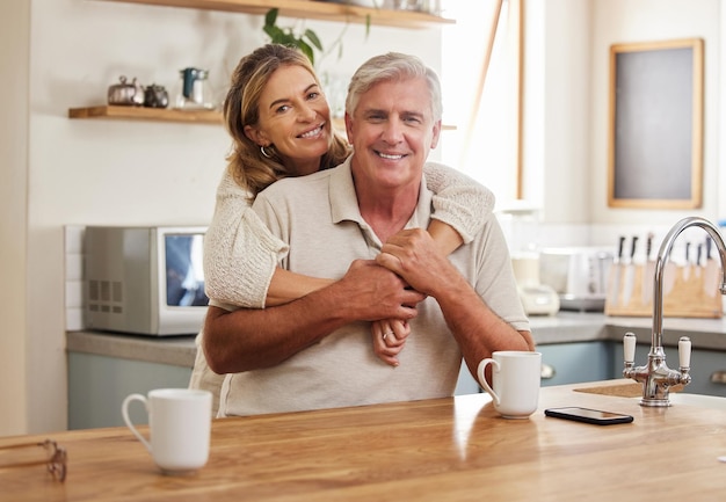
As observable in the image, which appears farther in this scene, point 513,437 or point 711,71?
point 711,71

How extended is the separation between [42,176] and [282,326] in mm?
1656

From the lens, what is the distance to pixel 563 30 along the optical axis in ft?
17.6

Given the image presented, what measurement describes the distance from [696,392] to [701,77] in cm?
166

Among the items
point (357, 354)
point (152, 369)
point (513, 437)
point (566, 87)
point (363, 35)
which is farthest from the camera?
point (566, 87)

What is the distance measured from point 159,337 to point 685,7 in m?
2.71

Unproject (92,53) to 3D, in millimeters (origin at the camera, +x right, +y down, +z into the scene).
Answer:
(-835, -608, 3781)

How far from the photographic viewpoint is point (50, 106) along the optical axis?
371cm

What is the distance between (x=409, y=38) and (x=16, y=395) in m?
1.91

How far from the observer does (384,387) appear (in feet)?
7.79

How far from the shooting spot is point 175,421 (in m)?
1.62

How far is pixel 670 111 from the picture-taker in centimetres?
516

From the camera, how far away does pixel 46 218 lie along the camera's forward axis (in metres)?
3.72

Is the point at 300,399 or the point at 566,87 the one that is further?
the point at 566,87

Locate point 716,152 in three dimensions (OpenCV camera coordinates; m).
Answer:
(1.44, -0.40, 5.00)

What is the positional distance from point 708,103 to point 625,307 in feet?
3.44

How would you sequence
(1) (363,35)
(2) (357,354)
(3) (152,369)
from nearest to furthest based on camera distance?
(2) (357,354) → (3) (152,369) → (1) (363,35)

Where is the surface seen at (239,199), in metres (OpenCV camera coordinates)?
(-0.25, -0.10, 2.50)

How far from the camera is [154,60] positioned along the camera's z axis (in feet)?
12.8

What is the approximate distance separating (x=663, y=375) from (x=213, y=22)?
7.18 ft

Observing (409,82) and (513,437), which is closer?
(513,437)

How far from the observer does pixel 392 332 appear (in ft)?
7.72

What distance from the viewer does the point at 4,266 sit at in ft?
12.3
